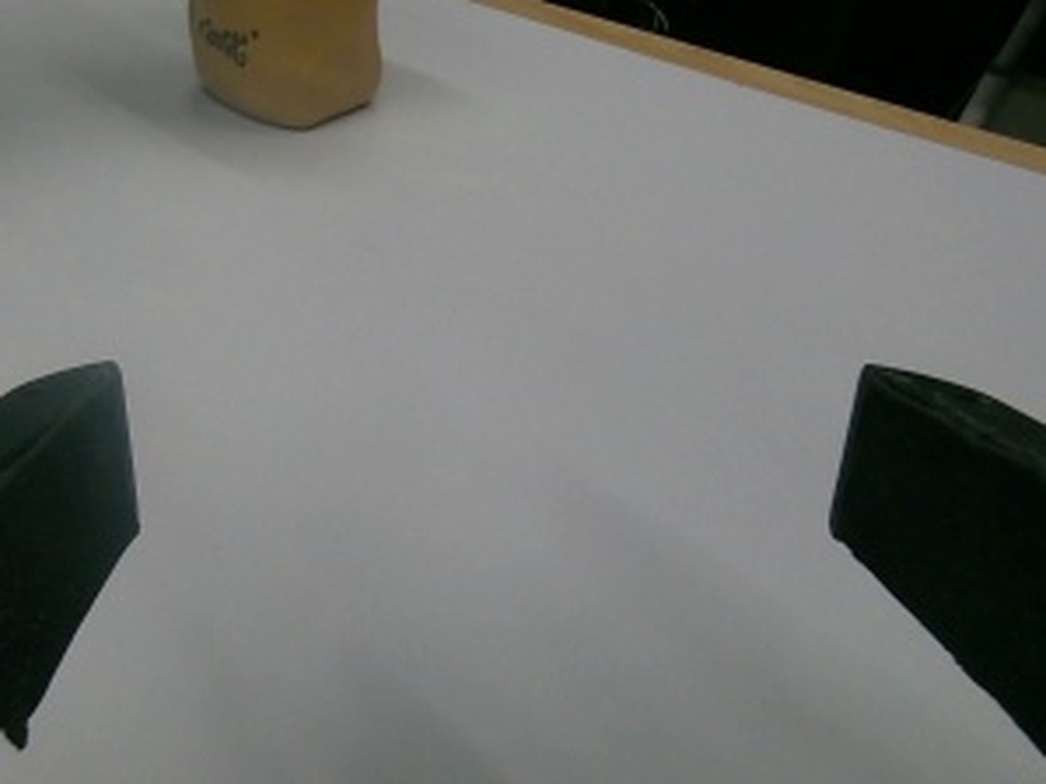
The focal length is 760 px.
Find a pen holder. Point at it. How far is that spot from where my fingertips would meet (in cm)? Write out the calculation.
Where the fingertips would meet: pixel (474, 408), depth ≈ 11.2 cm
Pen holder: pixel (285, 36), depth ≈ 29.3 cm
Forward = object depth − fingertip depth = 29.3 − 11.2 = 18.1 cm
Right of the fingertips ≈ -5.9 cm
Down from the fingertips ≈ -13.3 cm
Total distance = √(forward² + right² + down²) = √(18.1² + (-5.9)² + (-13.3)²) = 23.2 cm
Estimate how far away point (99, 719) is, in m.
0.138
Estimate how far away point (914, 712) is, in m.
0.145
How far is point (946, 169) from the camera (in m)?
0.317
